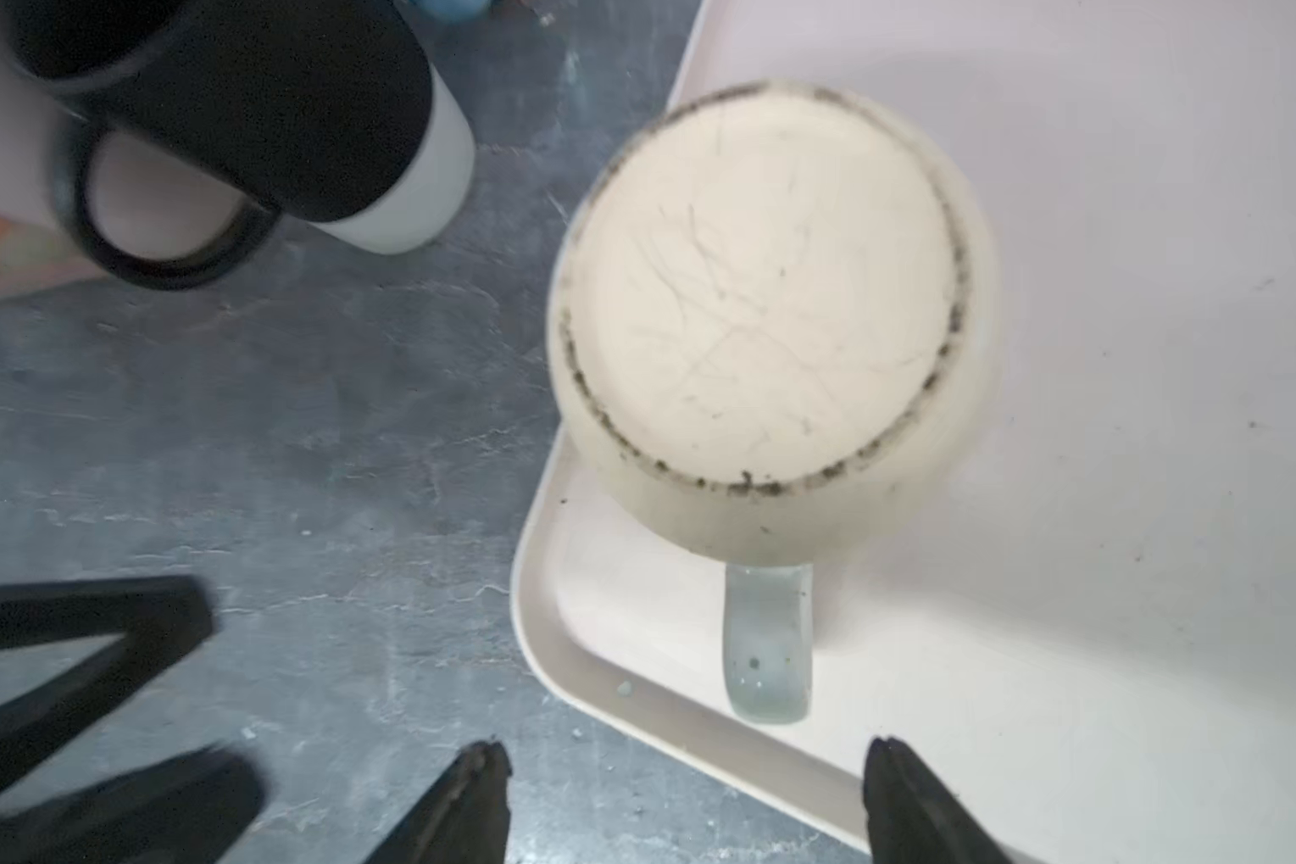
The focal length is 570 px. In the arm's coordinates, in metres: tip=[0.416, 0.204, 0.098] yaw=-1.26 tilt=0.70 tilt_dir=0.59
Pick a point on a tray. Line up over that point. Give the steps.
Tray: at (1182, 636)
Going straight down, the gripper lands at: (742, 677)
Offset right in the picture ≈ 0.119 m
Offset up in the picture ≈ 0.013 m
Picture right, in the arm's axes = (cos(yaw), sin(yaw)) = (cos(-1.26), sin(-1.26)) = (0.306, -0.952)
Picture up, in the arm's axes = (-sin(yaw), cos(yaw)) = (0.952, 0.306)
Move = offset right × picture right + offset up × picture up = 0.119 × (0.306, -0.952) + 0.013 × (0.952, 0.306) = (0.049, -0.109) m
New position = tip + move = (0.416, 0.204) + (0.049, -0.109) = (0.465, 0.095) m
Length of the move = √(0.049² + (-0.109)²) = 0.120 m
Lined up to begin with (within 0.02 m)? 0.120 ≥ 0.02, so no
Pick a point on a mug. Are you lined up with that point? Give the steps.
Mug: at (775, 297)
Going straight down, the gripper lands at: (742, 677)
Offset right in the picture ≈ 0.019 m
Offset up in the picture ≈ 0.072 m
Picture right, in the arm's axes = (cos(yaw), sin(yaw)) = (cos(-1.26), sin(-1.26)) = (0.306, -0.952)
Picture up, in the arm's axes = (-sin(yaw), cos(yaw)) = (0.952, 0.306)
Move = offset right × picture right + offset up × picture up = 0.019 × (0.306, -0.952) + 0.072 × (0.952, 0.306) = (0.074, 0.004) m
New position = tip + move = (0.416, 0.204) + (0.074, 0.004) = (0.490, 0.208) m
Length of the move = √(0.074² + 0.004²) = 0.074 m
Lined up (within 0.02 m)? 0.074 ≥ 0.02, so no
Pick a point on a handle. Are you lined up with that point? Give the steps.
Handle: at (193, 269)
Going straight down, the gripper lands at: (742, 677)
Offset right in the picture ≈ -0.173 m
Offset up in the picture ≈ 0.122 m
Picture right, in the arm's axes = (cos(yaw), sin(yaw)) = (cos(-1.26), sin(-1.26)) = (0.306, -0.952)
Picture up, in the arm's axes = (-sin(yaw), cos(yaw)) = (0.952, 0.306)
Move = offset right × picture right + offset up × picture up = -0.173 × (0.306, -0.952) + 0.122 × (0.952, 0.306) = (0.063, 0.202) m
New position = tip + move = (0.416, 0.204) + (0.063, 0.202) = (0.479, 0.406) m
Length of the move = √(0.063² + 0.202²) = 0.212 m
Lined up (within 0.02 m)? 0.212 ≥ 0.02, so no
